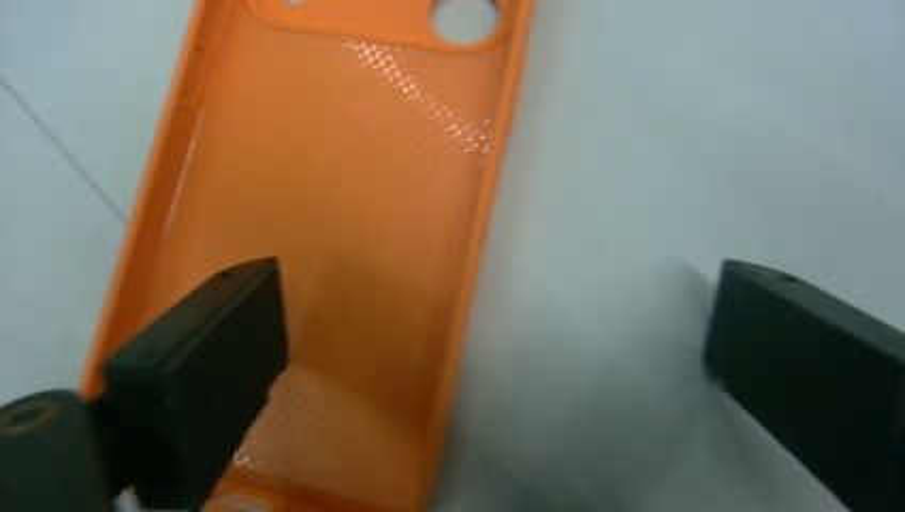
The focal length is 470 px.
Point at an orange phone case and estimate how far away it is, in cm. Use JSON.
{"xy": [334, 129], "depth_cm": 10.9}
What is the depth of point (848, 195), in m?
0.100
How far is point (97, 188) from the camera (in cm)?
11.2
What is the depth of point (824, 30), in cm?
10.6
